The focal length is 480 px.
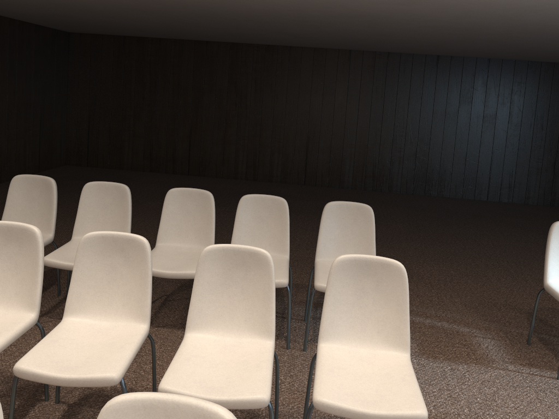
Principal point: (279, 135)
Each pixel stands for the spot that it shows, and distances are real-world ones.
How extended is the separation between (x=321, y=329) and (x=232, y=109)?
6567 millimetres

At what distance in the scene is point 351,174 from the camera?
854 cm

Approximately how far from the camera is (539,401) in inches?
108

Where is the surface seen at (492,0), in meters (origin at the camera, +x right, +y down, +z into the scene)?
(1.62, -1.03, 3.64)

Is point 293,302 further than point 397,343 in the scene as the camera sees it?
Yes

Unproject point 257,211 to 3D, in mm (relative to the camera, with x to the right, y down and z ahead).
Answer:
(-159, 561, 3518)

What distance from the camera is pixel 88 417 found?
2.36 m

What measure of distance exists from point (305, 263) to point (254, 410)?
225 centimetres

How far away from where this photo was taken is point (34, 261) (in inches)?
95.3

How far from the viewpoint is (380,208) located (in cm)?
722

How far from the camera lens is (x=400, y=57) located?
831cm

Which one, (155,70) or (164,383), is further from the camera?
(155,70)

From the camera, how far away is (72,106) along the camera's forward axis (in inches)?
349

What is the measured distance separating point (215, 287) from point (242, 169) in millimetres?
6362

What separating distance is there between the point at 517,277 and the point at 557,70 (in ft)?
15.8

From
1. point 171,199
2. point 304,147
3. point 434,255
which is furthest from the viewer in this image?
point 304,147

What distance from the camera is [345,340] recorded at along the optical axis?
2295 millimetres

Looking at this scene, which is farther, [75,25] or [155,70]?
[155,70]

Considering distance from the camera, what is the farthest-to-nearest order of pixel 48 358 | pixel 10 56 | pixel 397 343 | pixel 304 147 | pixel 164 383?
1. pixel 304 147
2. pixel 10 56
3. pixel 397 343
4. pixel 48 358
5. pixel 164 383

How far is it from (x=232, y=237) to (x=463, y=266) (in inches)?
107

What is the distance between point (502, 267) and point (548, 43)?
2811 millimetres

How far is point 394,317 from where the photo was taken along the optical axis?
2288mm

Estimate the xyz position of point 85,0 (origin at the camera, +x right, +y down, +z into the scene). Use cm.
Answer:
(-203, -141, 501)
